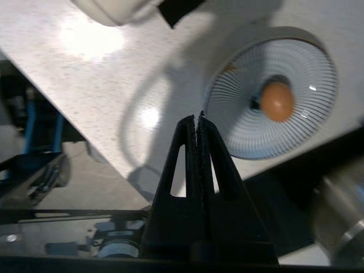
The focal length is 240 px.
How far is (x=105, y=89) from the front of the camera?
330mm

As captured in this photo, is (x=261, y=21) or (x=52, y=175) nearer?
(x=261, y=21)

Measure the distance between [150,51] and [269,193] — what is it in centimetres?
35.2

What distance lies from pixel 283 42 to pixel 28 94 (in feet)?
3.200

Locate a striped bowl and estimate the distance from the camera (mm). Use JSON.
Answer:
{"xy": [291, 140], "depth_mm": 390}

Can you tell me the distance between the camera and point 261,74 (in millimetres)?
336

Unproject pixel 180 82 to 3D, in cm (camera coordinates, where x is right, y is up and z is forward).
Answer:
(-0.3, 7.4, 34.2)

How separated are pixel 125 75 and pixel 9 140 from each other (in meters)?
0.985

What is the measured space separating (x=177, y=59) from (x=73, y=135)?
977 mm

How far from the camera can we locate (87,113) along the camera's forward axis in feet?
1.135

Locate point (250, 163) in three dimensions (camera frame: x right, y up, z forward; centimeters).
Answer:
(12.4, -4.9, 45.0)

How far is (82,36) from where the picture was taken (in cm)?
28.9

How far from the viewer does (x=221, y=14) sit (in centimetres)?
30.0

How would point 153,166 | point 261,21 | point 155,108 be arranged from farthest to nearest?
point 153,166 > point 155,108 > point 261,21

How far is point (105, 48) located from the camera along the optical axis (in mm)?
300

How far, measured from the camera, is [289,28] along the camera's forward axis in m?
0.319

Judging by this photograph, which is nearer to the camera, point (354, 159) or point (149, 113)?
point (149, 113)

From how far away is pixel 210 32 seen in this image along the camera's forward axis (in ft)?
1.016
